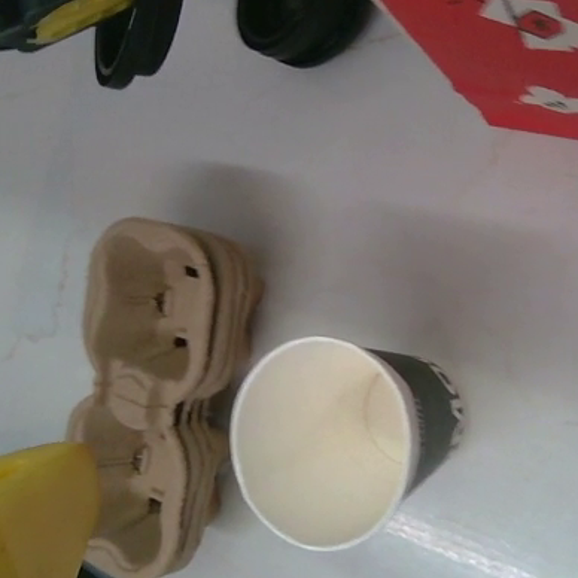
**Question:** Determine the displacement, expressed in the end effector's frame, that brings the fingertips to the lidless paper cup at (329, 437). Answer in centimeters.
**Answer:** left by 3.0 cm, then down by 15.5 cm, then forward by 17.4 cm

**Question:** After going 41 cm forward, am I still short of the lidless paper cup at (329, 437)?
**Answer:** no

